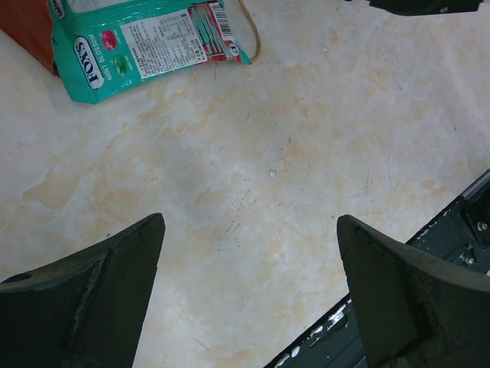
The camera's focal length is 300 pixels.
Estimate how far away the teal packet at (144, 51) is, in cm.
26.1
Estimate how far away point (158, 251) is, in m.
0.14
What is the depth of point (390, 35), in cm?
40.7
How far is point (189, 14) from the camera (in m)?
0.27
